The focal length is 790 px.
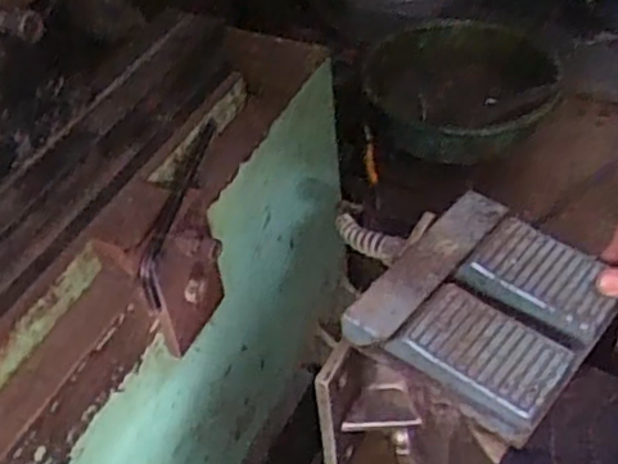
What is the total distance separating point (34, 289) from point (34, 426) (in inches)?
3.71

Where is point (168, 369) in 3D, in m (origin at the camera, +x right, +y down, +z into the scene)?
(-0.122, 0.120, 0.691)

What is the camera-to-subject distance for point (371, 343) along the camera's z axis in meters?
0.572

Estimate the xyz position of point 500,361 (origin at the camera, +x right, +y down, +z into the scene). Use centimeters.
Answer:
(13.0, 8.8, 53.0)

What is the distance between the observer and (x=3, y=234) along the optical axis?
0.544 meters

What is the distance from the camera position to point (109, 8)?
592 millimetres

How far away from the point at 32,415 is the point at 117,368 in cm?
7.8

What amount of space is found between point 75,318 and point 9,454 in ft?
0.357

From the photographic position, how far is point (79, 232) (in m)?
0.595

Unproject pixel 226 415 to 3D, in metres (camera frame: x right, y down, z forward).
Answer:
(-0.087, 0.194, 0.835)

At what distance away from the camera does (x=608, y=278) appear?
0.557 meters

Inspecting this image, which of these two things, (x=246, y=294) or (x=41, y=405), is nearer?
(x=41, y=405)

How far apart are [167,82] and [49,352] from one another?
0.255m

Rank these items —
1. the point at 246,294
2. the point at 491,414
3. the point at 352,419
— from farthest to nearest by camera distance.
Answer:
the point at 246,294
the point at 352,419
the point at 491,414

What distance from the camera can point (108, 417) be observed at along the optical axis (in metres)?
0.621

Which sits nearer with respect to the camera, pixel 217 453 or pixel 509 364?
pixel 509 364

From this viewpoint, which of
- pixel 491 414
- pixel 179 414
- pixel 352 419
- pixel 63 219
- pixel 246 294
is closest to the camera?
pixel 491 414

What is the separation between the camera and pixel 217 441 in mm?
824

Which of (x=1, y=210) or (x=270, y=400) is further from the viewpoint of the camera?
(x=270, y=400)

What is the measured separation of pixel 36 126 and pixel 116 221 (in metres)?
0.097

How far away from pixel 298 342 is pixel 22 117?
43.3 centimetres

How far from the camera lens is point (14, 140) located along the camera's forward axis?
543 millimetres

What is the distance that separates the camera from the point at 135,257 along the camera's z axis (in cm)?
62.8
